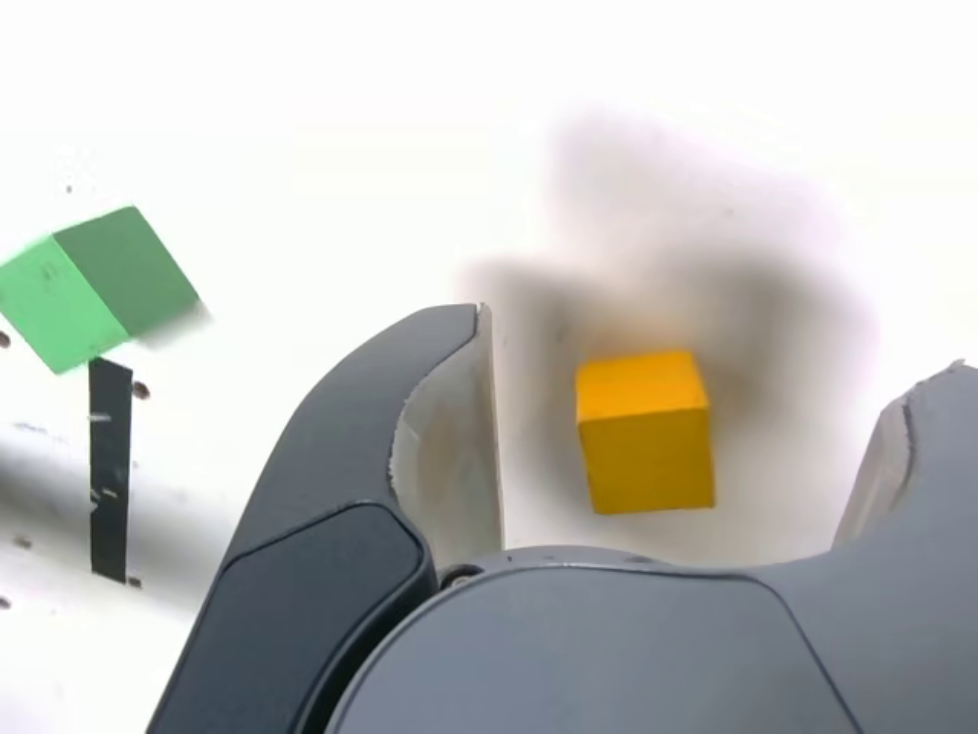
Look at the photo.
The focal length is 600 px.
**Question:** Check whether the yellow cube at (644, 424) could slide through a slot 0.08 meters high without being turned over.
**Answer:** Yes

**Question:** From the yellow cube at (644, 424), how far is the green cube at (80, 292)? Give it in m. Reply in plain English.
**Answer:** approx 0.185 meters

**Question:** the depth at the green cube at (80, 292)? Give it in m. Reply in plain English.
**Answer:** About 0.193 meters.

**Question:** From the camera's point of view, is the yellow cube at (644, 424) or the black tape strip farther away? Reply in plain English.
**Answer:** The farther one is the black tape strip.

